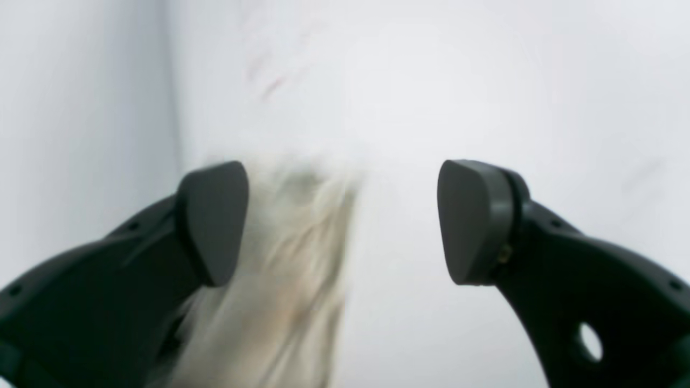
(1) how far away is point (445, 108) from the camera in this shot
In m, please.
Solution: About 0.245 m.
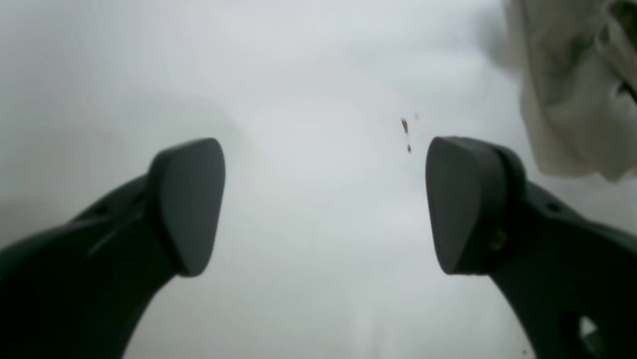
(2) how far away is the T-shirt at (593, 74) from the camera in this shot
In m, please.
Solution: About 0.215 m.
